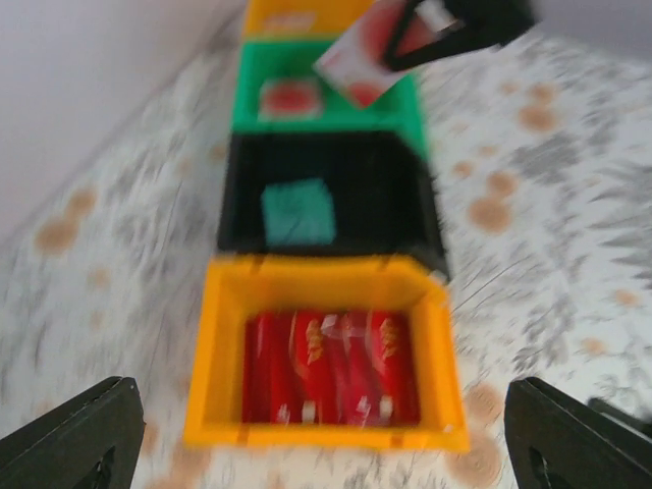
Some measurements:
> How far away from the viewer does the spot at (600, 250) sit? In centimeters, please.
around 40 centimeters
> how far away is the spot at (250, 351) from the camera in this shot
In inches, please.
around 13 inches
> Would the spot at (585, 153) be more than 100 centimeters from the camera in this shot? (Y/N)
N
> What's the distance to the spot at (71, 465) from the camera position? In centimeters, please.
around 7 centimeters
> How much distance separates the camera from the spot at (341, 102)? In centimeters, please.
around 48 centimeters
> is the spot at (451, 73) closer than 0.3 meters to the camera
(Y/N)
N
